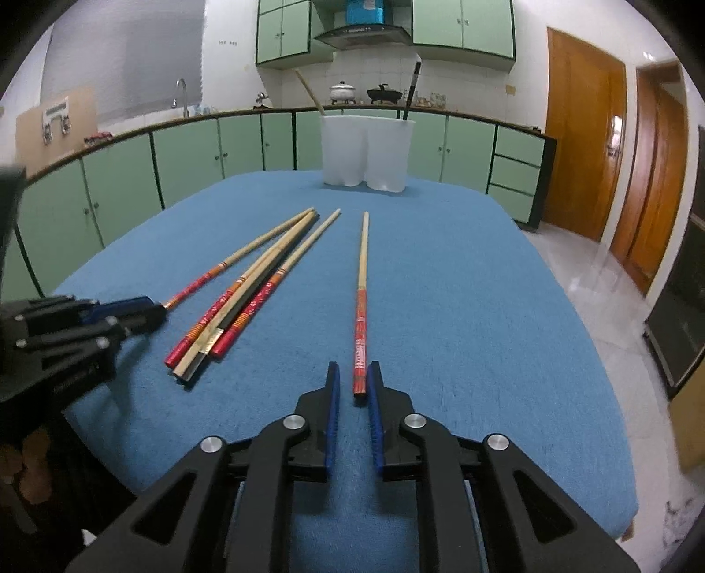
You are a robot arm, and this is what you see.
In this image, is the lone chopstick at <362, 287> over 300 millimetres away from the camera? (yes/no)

No

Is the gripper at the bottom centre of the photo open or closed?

Open, with a narrow gap

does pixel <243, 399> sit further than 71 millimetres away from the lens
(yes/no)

Yes

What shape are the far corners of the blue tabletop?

Rounded

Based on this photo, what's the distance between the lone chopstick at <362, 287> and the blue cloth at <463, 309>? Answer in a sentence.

My estimate is 72 millimetres.

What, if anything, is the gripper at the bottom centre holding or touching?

The red end of a thin stick is between its jaws, but it isn't clear whether they are touching it.

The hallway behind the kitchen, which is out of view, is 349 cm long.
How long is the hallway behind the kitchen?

349 cm

